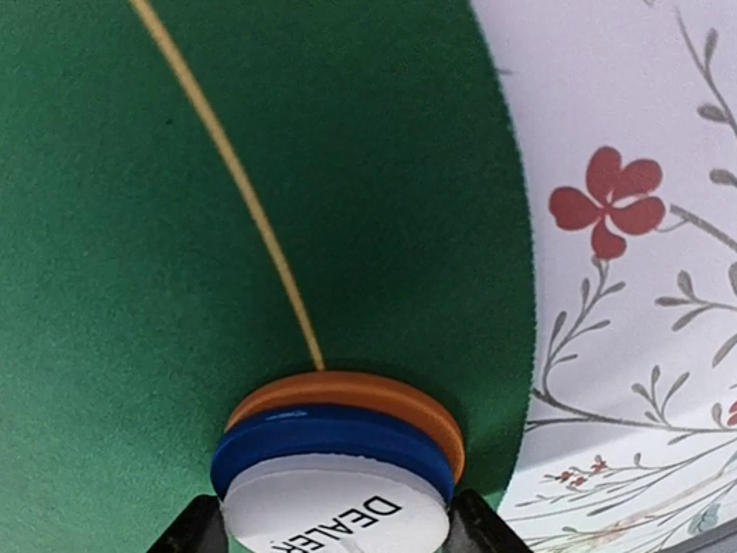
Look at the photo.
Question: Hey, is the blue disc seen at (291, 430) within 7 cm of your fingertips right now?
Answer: yes

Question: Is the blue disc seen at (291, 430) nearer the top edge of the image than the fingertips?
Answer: yes

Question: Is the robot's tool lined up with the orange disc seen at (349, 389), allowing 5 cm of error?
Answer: yes

